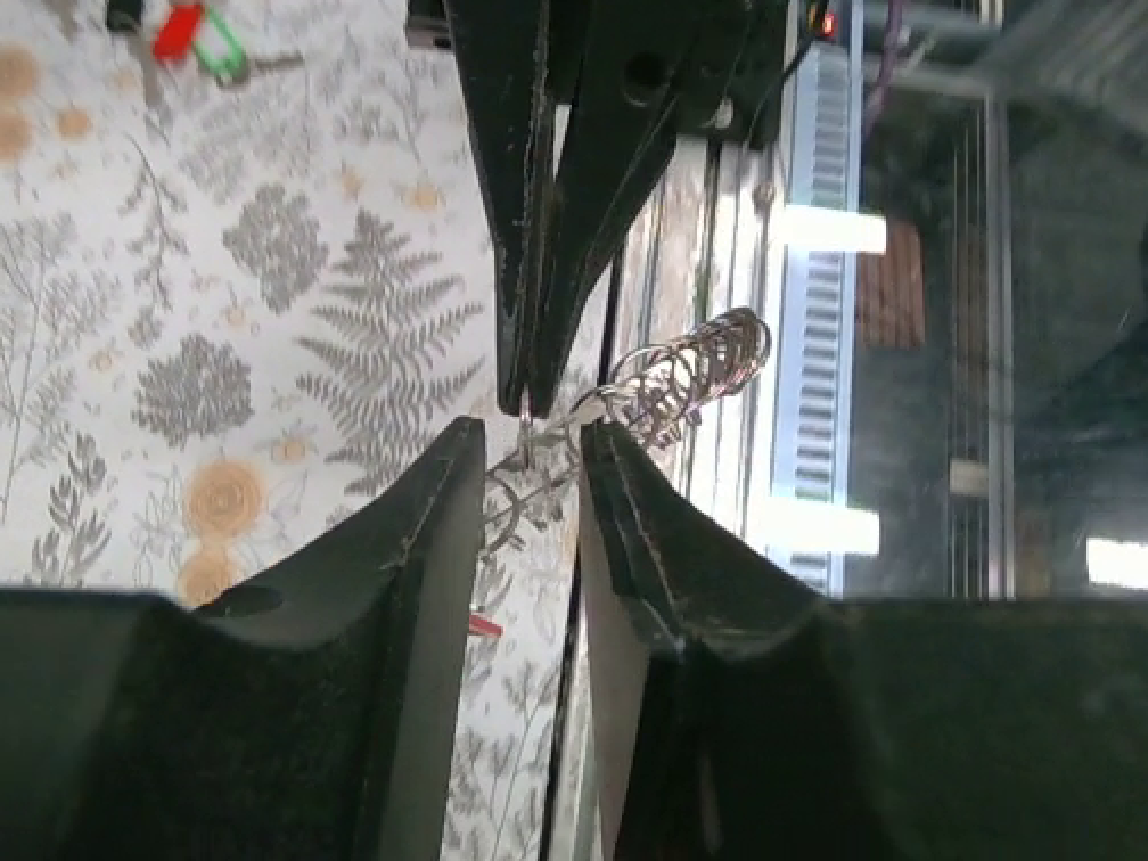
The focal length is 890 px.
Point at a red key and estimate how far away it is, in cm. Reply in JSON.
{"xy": [174, 39], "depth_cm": 51.7}
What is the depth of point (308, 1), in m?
0.534
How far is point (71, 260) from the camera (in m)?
0.480
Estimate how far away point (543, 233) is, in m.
0.179
